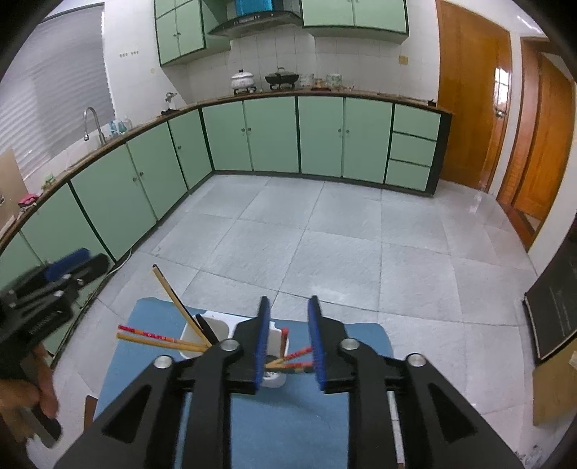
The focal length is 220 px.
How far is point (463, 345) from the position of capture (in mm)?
736

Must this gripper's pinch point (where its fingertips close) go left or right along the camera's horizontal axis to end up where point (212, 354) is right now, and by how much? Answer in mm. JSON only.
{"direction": "left", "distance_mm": 29}

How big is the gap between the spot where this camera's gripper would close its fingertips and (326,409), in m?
0.289

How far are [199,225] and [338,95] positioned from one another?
1.415m

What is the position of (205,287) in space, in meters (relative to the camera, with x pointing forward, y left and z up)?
(1.125, 0.454, -0.226)

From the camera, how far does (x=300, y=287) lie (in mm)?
1097

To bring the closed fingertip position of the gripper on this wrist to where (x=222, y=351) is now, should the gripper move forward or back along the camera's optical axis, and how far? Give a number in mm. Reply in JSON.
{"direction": "back", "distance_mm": 56}

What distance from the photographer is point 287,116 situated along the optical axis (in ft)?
5.107

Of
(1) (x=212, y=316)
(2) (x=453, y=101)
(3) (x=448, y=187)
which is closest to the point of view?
(1) (x=212, y=316)

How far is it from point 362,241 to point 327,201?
479 millimetres

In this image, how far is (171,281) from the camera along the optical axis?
1164mm

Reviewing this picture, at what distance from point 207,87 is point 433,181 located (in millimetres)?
2561

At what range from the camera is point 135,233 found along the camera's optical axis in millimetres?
1353

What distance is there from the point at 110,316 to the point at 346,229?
1.599 m

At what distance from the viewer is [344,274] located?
113.3 centimetres

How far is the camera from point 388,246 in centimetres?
125.7

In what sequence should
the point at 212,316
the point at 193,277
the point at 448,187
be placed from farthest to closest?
1. the point at 448,187
2. the point at 193,277
3. the point at 212,316

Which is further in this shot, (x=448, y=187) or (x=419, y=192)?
(x=448, y=187)

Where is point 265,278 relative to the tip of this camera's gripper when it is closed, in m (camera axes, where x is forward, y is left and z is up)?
(1.026, 0.124, -0.134)

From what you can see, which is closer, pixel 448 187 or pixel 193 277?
pixel 193 277

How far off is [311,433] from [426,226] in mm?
1531

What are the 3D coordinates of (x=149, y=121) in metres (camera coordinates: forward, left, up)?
(1.387, 1.192, 1.061)

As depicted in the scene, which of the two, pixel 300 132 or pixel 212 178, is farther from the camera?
pixel 212 178

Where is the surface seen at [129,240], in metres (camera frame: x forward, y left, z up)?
(1.310, 1.160, 0.042)

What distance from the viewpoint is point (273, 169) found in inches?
77.14

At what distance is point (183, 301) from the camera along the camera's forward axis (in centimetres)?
105.8

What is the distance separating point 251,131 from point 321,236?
3.760 feet
